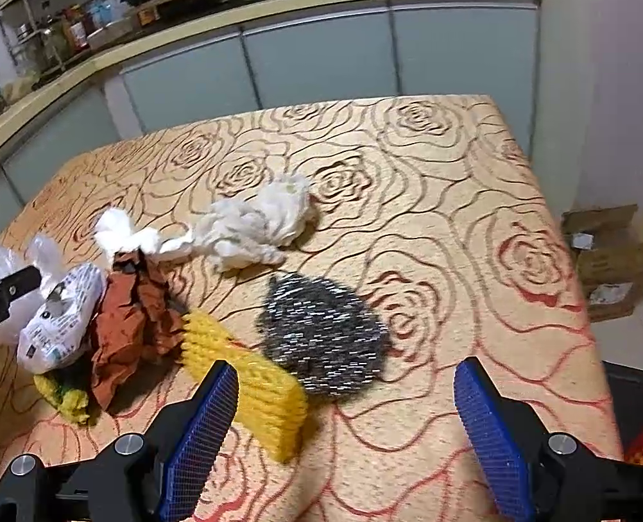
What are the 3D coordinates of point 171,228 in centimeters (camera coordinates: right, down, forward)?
(-13.0, -2.8, 32.5)

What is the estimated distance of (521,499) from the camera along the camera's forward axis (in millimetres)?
61

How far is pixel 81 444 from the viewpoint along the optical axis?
18.8 centimetres

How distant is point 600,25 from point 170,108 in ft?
3.459

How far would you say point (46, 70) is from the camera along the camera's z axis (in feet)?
3.025

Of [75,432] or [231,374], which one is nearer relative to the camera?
[231,374]

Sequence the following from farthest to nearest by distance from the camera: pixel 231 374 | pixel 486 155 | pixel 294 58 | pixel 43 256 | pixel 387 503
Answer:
pixel 294 58, pixel 486 155, pixel 43 256, pixel 387 503, pixel 231 374

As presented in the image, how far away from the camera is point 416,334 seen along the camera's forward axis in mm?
205

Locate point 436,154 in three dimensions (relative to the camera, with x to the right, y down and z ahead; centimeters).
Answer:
(10.1, -9.5, 33.0)

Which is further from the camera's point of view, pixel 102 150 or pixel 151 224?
pixel 102 150

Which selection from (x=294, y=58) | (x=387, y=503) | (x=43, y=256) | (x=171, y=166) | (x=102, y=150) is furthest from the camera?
(x=294, y=58)

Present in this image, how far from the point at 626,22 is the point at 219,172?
79.7 cm

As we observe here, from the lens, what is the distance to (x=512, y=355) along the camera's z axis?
0.595 feet

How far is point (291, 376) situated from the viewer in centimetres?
17.0

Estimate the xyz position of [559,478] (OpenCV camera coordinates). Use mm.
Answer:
(48, 45, 61)

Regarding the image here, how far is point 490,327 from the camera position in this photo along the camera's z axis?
0.197 m

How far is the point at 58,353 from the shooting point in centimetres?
17.8

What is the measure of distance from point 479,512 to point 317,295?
0.123m

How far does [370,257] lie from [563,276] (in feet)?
0.408

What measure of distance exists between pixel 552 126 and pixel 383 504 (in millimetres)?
1008

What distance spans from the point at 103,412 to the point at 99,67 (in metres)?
1.036

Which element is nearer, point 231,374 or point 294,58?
point 231,374

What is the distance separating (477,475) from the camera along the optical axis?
0.471 feet
